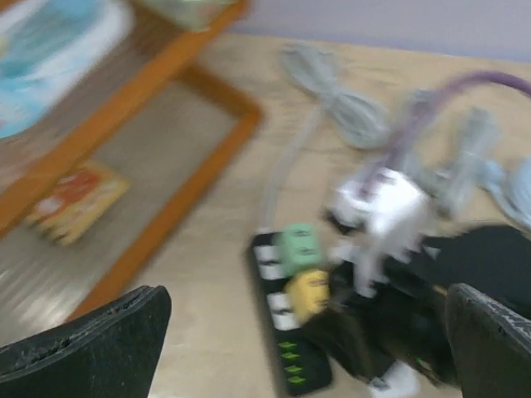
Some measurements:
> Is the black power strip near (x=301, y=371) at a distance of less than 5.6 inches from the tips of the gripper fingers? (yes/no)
No.
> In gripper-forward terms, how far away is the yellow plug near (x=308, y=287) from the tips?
About 5.8 inches.
